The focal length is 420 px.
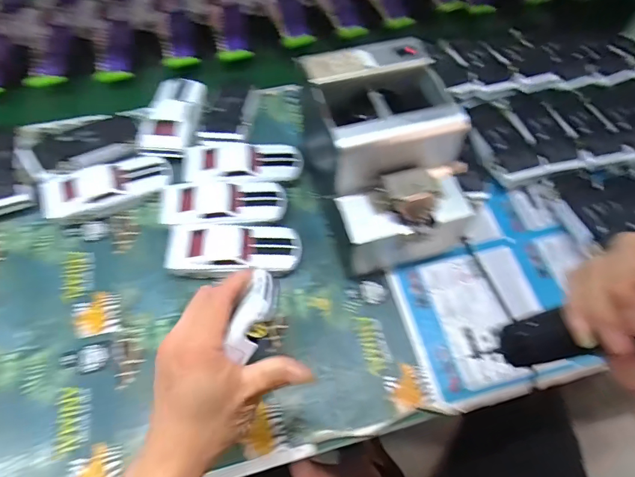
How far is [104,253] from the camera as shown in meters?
0.467

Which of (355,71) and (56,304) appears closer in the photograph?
(355,71)

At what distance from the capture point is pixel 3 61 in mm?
583

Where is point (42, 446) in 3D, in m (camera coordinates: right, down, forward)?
(-0.241, 0.182, 0.372)

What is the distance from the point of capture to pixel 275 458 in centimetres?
36.7

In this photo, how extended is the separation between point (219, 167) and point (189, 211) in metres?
0.064

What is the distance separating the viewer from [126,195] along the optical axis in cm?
47.6

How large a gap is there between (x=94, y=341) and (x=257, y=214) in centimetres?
20.4

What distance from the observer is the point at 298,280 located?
0.448 metres

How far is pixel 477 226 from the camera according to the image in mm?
476

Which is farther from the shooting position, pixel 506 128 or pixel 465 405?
pixel 506 128

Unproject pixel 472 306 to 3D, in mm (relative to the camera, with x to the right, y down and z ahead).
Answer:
(163, 71, 437)

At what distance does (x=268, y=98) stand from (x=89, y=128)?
0.753 feet

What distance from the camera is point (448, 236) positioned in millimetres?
466

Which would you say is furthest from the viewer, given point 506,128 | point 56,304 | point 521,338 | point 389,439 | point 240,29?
point 389,439

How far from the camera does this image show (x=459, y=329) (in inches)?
16.73

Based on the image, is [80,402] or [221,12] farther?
[221,12]

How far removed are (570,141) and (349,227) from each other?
0.323 m

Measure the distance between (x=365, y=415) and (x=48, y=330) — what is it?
32.3 cm

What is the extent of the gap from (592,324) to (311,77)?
0.296 metres

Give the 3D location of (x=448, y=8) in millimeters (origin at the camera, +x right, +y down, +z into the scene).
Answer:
(205, -359, 653)

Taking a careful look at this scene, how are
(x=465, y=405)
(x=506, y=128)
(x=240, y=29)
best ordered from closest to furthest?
(x=465, y=405) < (x=506, y=128) < (x=240, y=29)

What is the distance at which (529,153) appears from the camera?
0.485 metres
